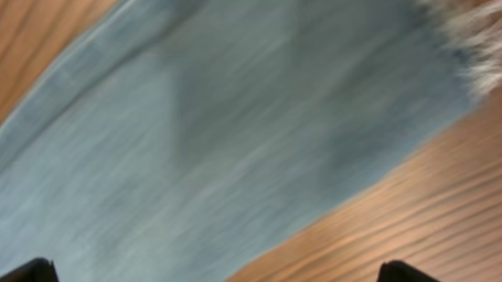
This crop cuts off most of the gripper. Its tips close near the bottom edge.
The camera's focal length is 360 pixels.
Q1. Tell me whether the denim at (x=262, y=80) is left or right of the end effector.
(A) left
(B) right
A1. B

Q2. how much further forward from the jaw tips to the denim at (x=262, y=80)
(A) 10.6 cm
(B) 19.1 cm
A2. A

